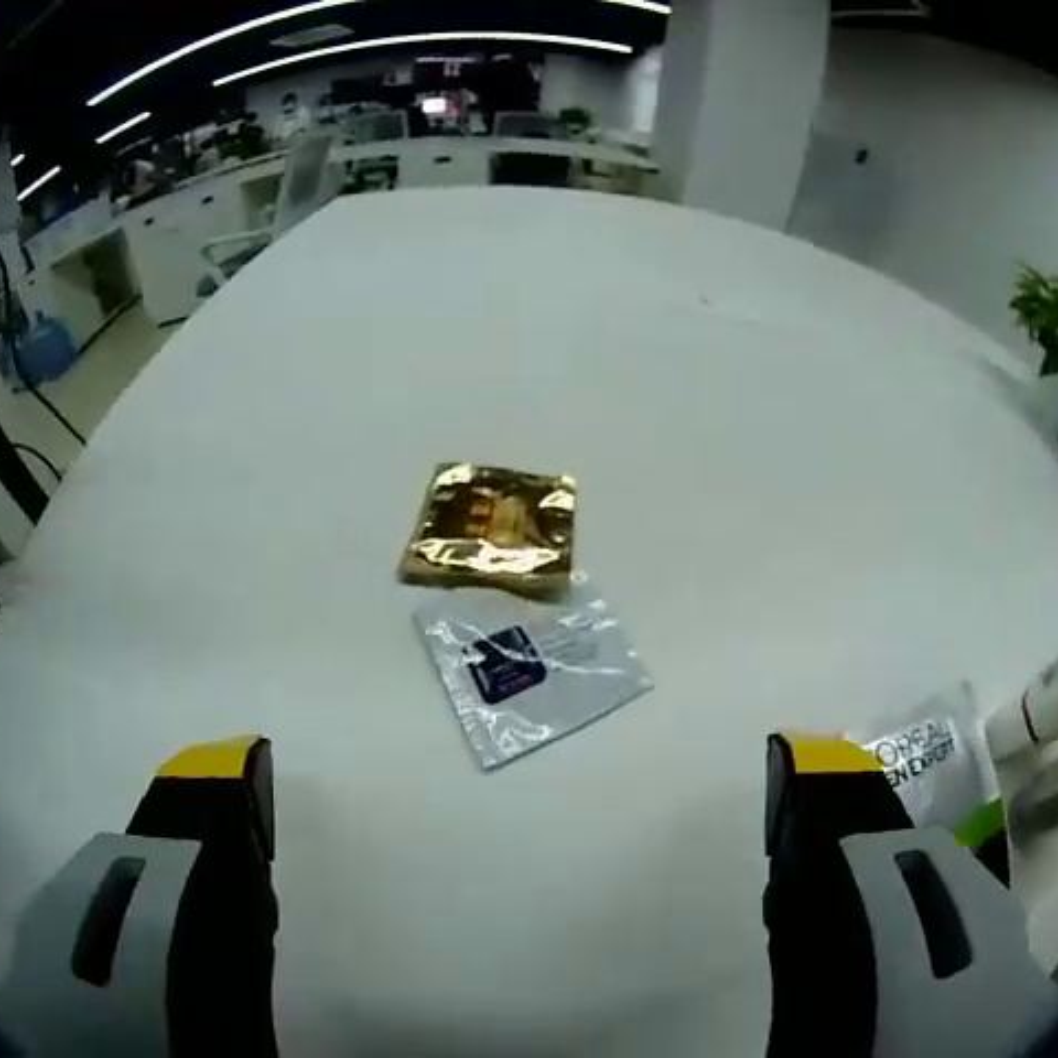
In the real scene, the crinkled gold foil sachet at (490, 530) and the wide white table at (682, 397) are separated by 150 mm, point to point.
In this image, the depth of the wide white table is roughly 251 mm.
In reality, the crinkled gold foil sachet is 64 mm wide.
